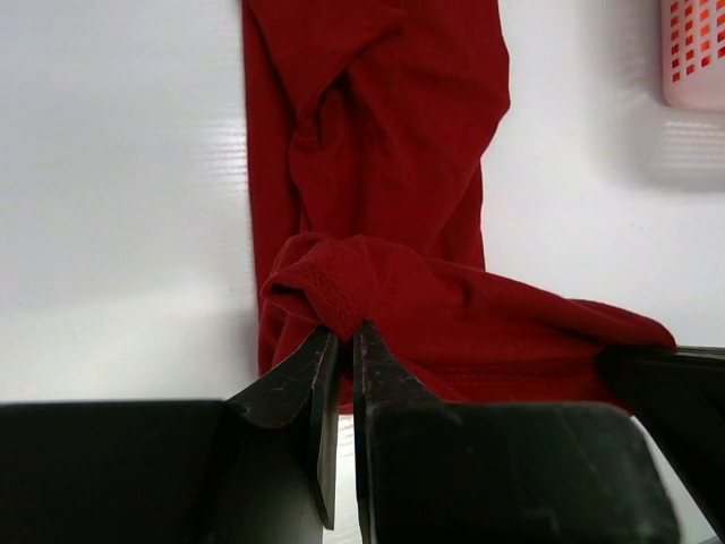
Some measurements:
How far does the camera sit from pixel (122, 304)? 245 millimetres.
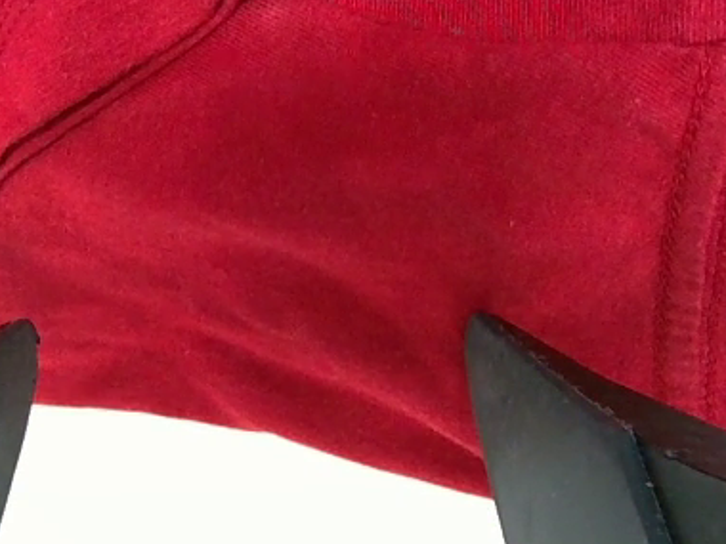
How far does the camera sit from pixel (539, 142)? 118 millimetres.
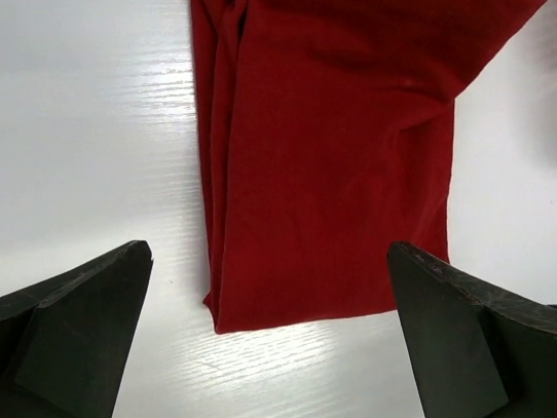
How far does the camera sit from pixel (347, 16)? 209 millimetres.
